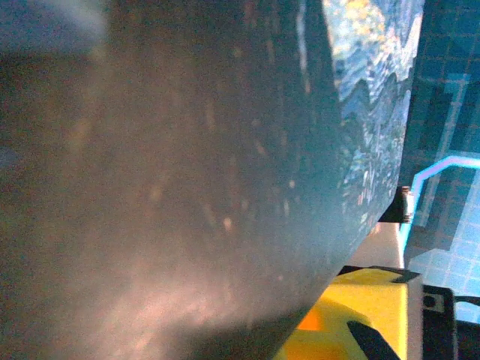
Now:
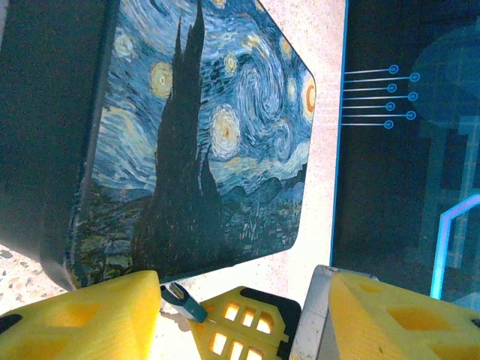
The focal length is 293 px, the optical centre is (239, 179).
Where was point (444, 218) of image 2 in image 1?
[417, 179]
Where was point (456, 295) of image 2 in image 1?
[418, 251]
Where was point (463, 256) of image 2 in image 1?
[429, 215]
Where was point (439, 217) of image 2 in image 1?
[413, 176]
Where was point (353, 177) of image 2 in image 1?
hidden
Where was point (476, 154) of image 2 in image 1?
[458, 114]
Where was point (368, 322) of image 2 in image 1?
on the gripper
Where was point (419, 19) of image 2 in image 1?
out of view
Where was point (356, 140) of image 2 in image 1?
hidden
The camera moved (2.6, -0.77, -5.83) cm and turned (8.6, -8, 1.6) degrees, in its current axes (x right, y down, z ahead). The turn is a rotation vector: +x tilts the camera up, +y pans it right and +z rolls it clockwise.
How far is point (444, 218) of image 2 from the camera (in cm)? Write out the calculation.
In image 1: (417, 179)
Lens distortion: small
Corrected for the turn = (417, 179) rotated by (-8.6, 8, -1.6) degrees = (482, 220)
Disparity in x = 482 − 444 = 38 px
Pixels from centre = 482 − 239 = 243 px
Depth = (focal length × move right − pixels from centre × move ahead) / disparity = (293 × 2.6 − 243 × (-5.83)) / 38 = (761.8 − (-1416.69)) / 38 = 2178.49 / 38 = 57.3 cm
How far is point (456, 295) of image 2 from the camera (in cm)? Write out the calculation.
In image 1: (418, 251)
Lens distortion: small
Corrected for the turn = (418, 251) rotated by (-8.6, 8, -1.6) degrees = (495, 304)
Disparity in x = 495 − 456 = 39 px
Pixels from centre = 495 − 239 = 256 px
Depth = (focal length × move right − pixels from centre × move ahead) / disparity = (293 × 2.6 − 256 × (-5.83)) / 39 = (761.8 − (-1492.48)) / 39 = 2254.28 / 39 = 57.8 cm
